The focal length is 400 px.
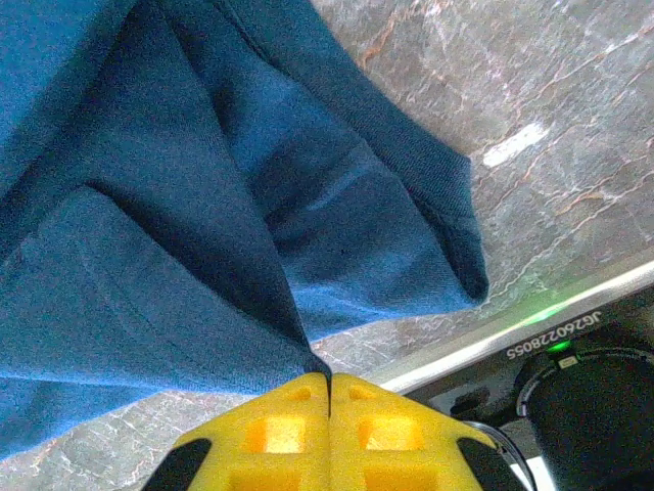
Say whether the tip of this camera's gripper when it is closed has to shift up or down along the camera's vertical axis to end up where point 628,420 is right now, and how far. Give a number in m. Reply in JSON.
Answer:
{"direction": "down", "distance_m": 0.029}

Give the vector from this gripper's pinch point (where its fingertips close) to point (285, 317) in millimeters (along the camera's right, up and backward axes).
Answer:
(-16, 9, -45)

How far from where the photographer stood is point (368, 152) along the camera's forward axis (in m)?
0.146

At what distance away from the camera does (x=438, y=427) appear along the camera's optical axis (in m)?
0.067

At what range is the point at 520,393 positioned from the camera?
0.192 metres

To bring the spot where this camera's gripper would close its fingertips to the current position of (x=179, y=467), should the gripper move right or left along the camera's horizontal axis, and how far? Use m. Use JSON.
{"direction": "left", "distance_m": 0.022}

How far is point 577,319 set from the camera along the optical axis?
0.590 feet

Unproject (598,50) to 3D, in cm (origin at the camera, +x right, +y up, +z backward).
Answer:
(8.8, 6.3, -13.1)

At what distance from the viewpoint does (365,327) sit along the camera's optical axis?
197 mm

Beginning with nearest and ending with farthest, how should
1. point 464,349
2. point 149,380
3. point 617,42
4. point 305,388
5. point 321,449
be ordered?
1. point 321,449
2. point 305,388
3. point 617,42
4. point 149,380
5. point 464,349

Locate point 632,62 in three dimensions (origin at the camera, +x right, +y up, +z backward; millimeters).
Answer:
(100, 59, -132)

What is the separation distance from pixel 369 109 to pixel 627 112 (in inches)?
3.56

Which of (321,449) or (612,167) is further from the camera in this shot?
(612,167)

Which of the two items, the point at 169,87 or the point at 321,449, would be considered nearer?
the point at 321,449

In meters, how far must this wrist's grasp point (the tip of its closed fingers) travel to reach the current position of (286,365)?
0.029

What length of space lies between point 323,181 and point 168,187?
63 mm

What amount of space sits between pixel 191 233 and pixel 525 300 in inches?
5.83

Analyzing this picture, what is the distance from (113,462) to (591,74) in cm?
35.4

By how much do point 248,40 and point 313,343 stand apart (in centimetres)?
14.1

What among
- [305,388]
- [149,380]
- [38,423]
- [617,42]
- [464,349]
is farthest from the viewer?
[38,423]

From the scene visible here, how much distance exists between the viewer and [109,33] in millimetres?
137

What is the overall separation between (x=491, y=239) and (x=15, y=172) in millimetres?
200

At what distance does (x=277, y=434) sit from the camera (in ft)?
0.238

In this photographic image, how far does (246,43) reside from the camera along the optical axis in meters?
0.139

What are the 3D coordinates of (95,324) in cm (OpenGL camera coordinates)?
(-9.9, -3.5, -16.6)

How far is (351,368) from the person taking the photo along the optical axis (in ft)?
0.696

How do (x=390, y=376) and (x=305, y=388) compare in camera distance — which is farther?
(x=390, y=376)
